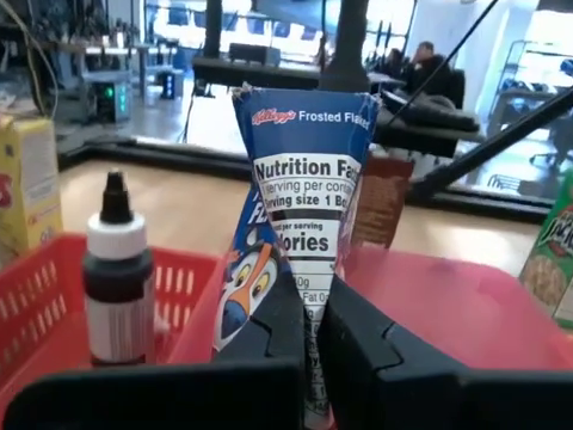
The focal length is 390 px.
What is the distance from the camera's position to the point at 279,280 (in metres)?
0.093

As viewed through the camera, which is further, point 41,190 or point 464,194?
point 464,194

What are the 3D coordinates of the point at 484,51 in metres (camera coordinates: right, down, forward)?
(2.037, -1.683, 4.039)

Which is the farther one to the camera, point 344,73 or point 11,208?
point 344,73

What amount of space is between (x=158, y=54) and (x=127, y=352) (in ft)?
17.523

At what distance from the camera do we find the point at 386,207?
29.2cm

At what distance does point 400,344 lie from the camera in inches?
2.59

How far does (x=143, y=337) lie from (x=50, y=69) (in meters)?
4.362

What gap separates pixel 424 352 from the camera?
0.208 ft

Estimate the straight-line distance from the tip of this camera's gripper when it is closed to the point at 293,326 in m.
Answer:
0.038

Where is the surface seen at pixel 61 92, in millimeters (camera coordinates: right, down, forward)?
(-2320, -1261, 3886)

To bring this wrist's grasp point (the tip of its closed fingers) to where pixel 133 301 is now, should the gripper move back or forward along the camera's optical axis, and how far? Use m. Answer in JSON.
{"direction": "forward", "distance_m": 0.080}

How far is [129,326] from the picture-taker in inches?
7.63

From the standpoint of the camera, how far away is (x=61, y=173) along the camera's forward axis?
50.8 centimetres

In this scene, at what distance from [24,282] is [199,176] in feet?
1.219

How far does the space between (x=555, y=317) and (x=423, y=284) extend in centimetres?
14.2

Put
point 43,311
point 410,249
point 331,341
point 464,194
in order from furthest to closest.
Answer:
point 464,194 → point 410,249 → point 43,311 → point 331,341

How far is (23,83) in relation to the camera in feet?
12.262

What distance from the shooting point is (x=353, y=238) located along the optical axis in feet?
0.993

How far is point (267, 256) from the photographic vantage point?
113 mm

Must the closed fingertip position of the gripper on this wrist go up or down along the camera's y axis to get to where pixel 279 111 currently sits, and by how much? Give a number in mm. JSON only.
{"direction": "up", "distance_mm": 48}

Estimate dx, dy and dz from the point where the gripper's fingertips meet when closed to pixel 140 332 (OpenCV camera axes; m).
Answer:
(-0.084, 0.042, 0.090)

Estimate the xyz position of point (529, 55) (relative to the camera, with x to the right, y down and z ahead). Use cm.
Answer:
(245.7, -161.4, 396.8)

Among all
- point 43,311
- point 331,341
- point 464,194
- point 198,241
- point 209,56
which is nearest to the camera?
point 331,341

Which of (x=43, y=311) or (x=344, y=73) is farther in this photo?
(x=344, y=73)

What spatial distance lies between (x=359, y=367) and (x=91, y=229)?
15.6 centimetres

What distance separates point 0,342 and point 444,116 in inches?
34.77
